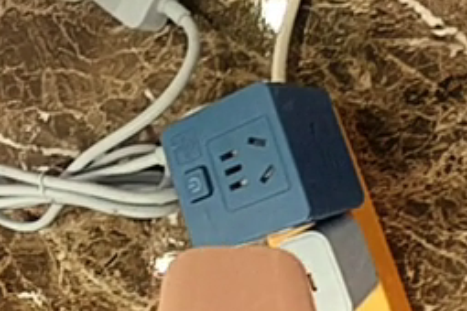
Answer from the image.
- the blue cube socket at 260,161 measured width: 80 millimeters
